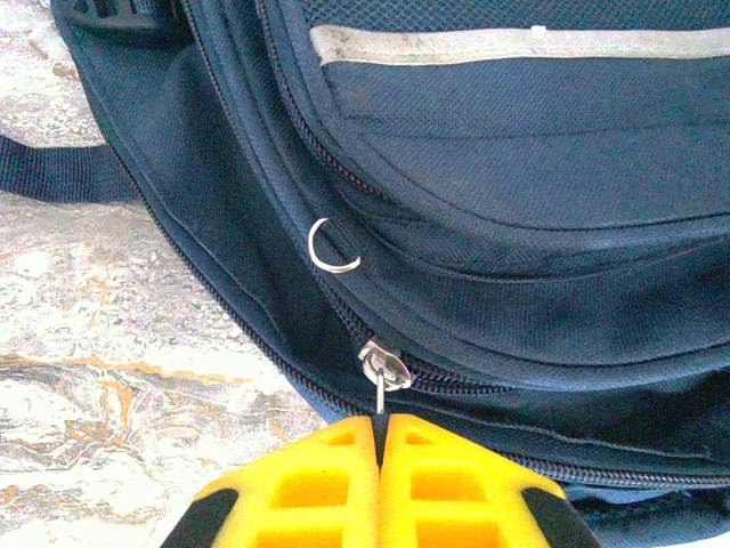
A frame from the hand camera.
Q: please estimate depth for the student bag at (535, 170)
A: Approximately 9.7 centimetres.
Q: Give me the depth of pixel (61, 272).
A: Approximately 17.5 centimetres.
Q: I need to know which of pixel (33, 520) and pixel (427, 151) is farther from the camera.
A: Pixel (33, 520).
